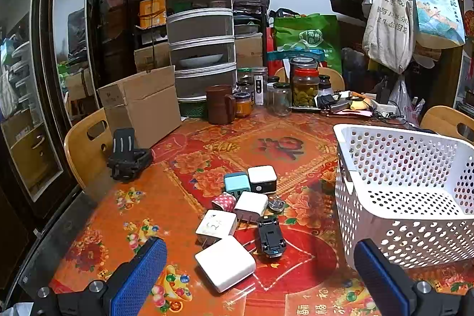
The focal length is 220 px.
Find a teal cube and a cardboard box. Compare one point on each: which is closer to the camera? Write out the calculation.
Teal cube: at (237, 182), depth ≈ 37.4 cm
Cardboard box: at (141, 101), depth ≈ 49.0 cm
Comparison: 37.4 < 49.0
Answer: teal cube
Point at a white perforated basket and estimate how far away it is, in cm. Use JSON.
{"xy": [413, 192], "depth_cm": 35.5}
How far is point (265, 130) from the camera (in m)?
0.619
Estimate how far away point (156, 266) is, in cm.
9.4
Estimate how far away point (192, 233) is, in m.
0.322
